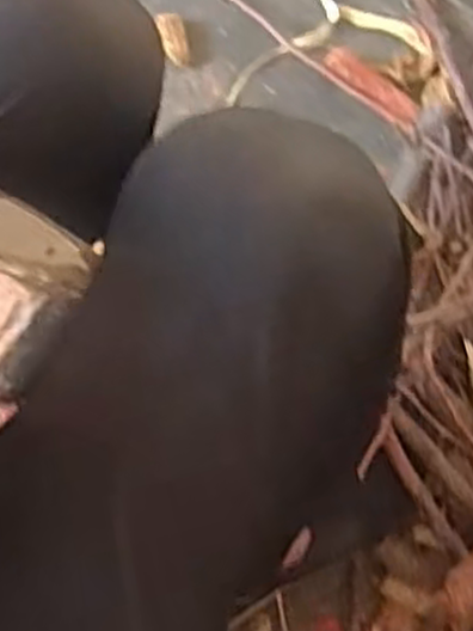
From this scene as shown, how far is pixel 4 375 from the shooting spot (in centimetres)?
35.2

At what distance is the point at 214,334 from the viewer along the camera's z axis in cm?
35.8

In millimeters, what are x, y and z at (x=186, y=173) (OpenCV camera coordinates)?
(-20, -56, 373)

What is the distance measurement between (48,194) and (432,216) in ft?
1.72

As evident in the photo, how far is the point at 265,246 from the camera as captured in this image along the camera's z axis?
359 mm

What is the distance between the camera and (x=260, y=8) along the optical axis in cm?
96.0

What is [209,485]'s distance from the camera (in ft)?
1.20

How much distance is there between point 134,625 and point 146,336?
104 mm

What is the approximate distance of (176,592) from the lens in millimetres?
364

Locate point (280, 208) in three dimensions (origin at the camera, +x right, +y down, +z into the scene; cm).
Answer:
(1.7, -4.1, 36.1)

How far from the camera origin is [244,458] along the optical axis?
365 millimetres

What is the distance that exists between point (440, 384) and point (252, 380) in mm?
493

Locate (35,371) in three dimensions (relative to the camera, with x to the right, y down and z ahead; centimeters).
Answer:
(-7.7, 2.0, 36.8)

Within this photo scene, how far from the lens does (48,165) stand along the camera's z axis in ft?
1.45

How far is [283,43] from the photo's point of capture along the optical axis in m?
0.94

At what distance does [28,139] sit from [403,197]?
0.54 meters
